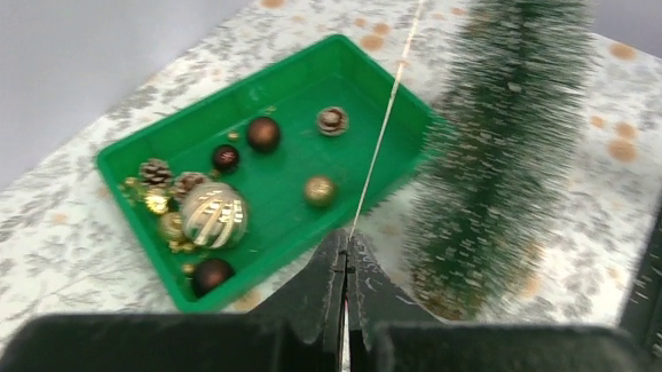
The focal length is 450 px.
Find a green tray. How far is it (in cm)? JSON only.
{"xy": [330, 73], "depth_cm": 67.5}
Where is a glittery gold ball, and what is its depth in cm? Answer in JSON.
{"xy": [320, 190], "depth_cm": 52.9}
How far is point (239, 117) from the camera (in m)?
0.62
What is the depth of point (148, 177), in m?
0.54
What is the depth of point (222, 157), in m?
0.56
